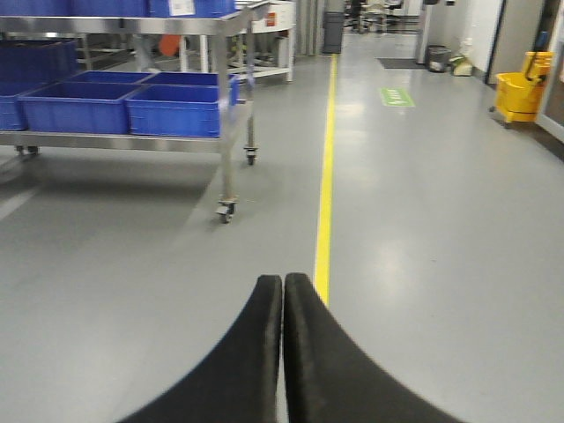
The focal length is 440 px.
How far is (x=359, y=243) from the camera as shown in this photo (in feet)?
6.280

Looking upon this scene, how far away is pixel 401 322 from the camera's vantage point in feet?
4.822

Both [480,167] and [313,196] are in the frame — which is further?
[480,167]

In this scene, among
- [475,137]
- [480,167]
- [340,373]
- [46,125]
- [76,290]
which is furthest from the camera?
[475,137]

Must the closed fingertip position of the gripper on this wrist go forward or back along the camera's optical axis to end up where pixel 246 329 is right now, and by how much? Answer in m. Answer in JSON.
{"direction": "back", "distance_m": 0.032}

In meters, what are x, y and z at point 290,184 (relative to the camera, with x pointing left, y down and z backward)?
(-0.044, -0.073, -2.470)

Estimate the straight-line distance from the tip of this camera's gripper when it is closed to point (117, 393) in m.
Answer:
1.165

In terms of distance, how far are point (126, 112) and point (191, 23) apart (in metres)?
0.552

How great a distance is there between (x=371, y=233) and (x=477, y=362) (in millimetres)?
769

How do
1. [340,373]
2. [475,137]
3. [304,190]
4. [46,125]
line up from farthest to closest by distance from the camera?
[475,137], [304,190], [46,125], [340,373]

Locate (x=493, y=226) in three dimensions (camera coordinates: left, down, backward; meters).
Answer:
(-0.987, 0.134, -2.069)

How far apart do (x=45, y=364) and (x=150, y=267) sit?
0.600m

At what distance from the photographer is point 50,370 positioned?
1.161m

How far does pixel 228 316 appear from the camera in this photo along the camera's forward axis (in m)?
1.372

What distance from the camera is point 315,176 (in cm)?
257.5

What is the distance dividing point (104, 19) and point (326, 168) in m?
1.457

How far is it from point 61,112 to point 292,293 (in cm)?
219.9

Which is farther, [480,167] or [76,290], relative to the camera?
[480,167]

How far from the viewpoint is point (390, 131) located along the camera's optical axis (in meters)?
3.358

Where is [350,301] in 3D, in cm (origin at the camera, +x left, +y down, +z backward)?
(-24.1, 37.2, -156.0)

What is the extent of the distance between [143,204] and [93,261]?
0.511 meters

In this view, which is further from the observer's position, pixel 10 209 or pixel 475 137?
pixel 475 137

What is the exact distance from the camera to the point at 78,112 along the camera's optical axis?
6.569ft

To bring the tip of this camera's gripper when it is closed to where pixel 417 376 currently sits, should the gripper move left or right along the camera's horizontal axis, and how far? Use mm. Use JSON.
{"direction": "right", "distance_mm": 387}

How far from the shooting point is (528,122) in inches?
137.18

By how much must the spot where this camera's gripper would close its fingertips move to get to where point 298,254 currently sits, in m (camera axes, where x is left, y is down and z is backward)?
(-0.066, 0.209, -1.715)

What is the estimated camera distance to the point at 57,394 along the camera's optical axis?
1095 mm
